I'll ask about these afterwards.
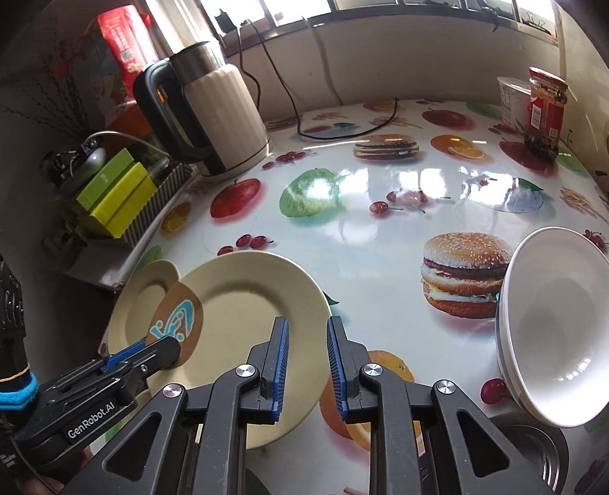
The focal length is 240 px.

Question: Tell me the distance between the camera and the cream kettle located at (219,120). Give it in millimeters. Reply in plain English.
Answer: Approximately 315 mm.

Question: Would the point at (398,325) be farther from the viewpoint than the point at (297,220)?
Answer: no

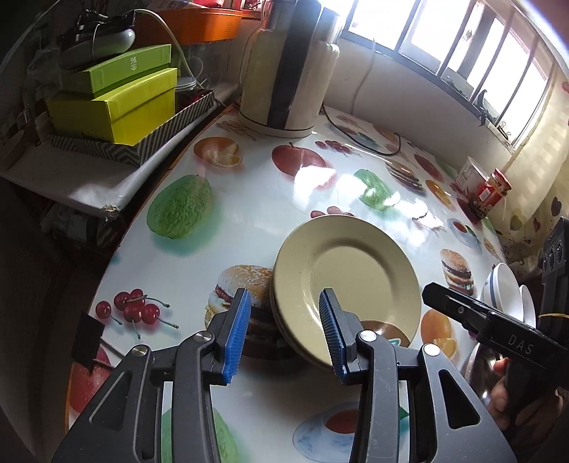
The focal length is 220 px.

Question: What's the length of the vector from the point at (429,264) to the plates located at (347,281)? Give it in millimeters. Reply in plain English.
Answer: That's roughly 165 mm.

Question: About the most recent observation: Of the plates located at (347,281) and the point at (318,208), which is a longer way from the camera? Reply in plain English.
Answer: The point at (318,208) is more distant.

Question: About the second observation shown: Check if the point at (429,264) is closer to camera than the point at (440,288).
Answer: no

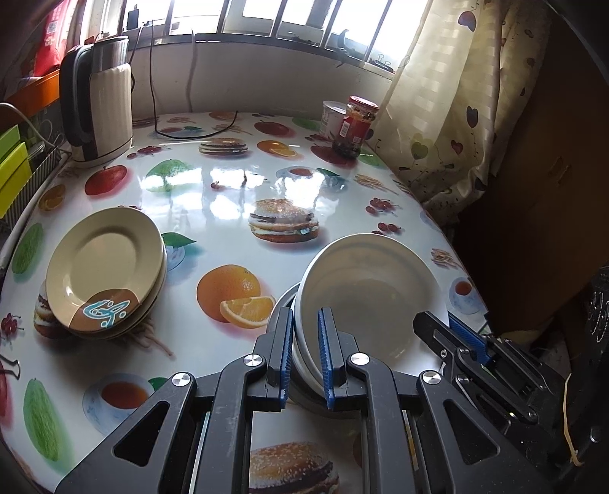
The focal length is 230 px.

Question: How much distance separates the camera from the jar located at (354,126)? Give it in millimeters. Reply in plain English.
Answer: The jar located at (354,126) sits about 423 mm away.

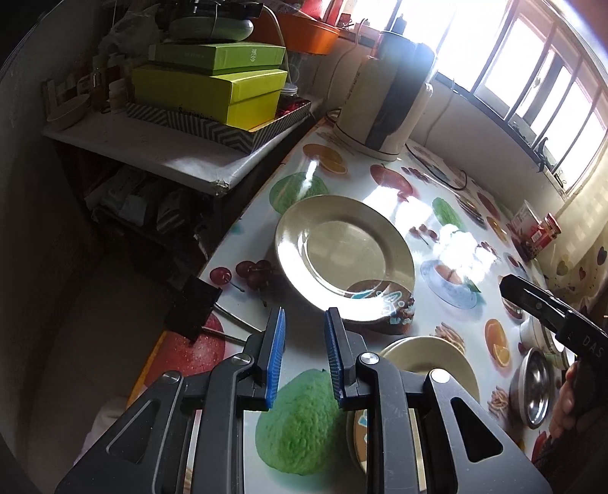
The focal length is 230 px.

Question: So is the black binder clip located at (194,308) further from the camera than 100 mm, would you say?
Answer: yes

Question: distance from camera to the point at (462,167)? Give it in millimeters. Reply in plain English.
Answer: About 560 mm from the camera.

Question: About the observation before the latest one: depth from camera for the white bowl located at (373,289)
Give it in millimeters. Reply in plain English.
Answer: Depth: 164 mm.

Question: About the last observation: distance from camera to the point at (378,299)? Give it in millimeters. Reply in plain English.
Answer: Estimated at 205 mm.

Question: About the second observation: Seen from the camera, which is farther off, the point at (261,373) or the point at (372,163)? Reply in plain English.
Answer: I'd go with the point at (372,163).

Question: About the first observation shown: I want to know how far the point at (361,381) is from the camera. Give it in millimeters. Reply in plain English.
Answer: 74 mm.

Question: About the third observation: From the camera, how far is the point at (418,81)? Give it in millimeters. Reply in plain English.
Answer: Around 447 mm.

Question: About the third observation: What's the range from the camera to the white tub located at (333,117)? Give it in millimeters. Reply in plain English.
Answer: The camera is 474 mm from the white tub located at (333,117).

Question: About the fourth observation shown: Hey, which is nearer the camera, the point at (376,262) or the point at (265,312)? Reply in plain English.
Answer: The point at (265,312) is closer to the camera.

